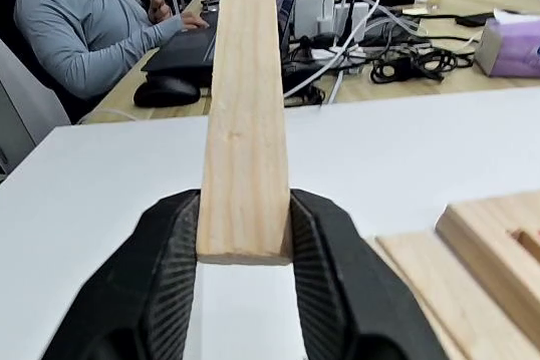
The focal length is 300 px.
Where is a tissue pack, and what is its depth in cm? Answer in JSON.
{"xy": [523, 46], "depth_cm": 43.2}
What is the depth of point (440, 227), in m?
0.234
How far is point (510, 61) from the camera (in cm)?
44.5
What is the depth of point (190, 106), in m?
0.509
